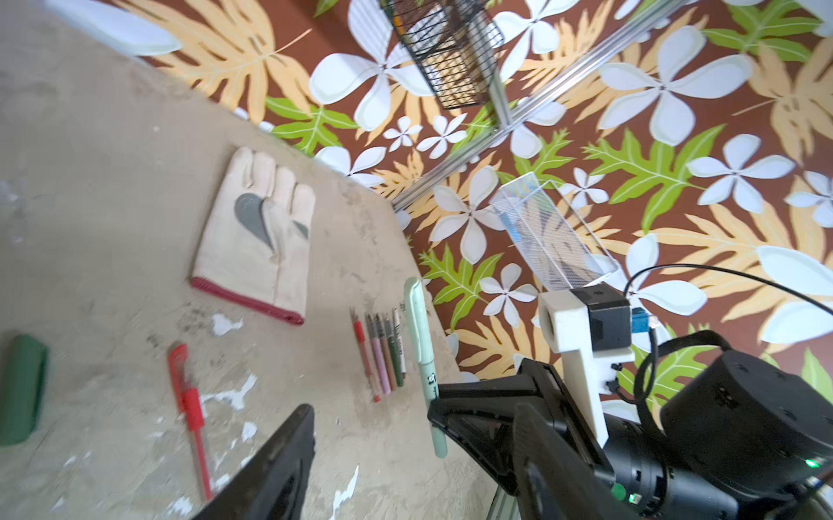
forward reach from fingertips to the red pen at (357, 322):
12.0in
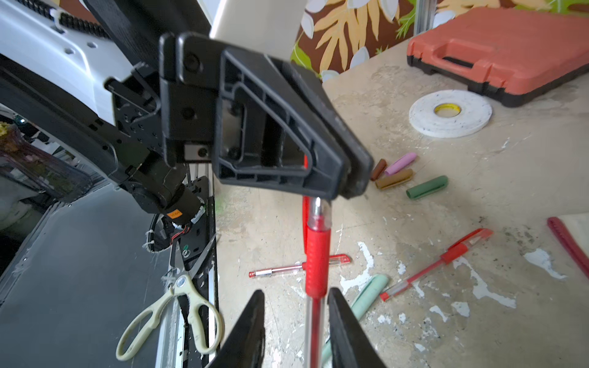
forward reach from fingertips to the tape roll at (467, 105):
12.6in
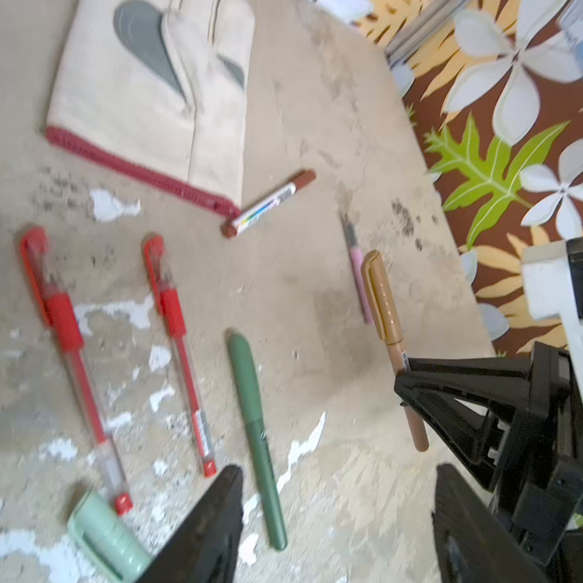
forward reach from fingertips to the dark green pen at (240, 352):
5.8in
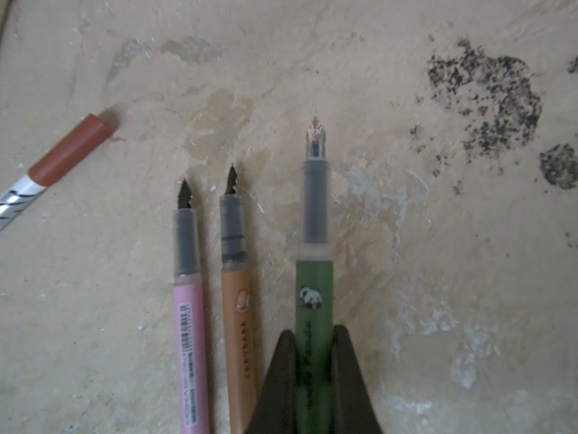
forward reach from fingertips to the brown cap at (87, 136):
2.9in
